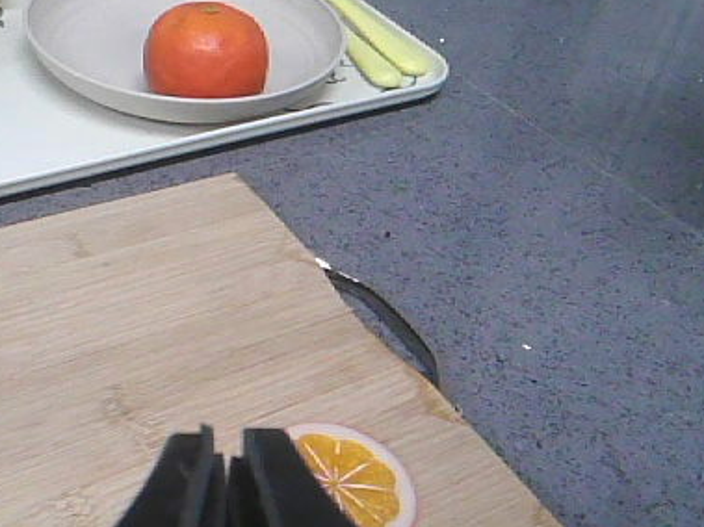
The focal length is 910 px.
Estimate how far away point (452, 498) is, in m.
0.32
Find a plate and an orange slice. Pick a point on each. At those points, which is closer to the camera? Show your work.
Plate: pixel (90, 19), depth ≈ 61.0 cm
Orange slice: pixel (363, 477), depth ≈ 32.1 cm
Comparison: 32.1 < 61.0
Answer: orange slice
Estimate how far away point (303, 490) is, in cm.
10.4
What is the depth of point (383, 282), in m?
0.43
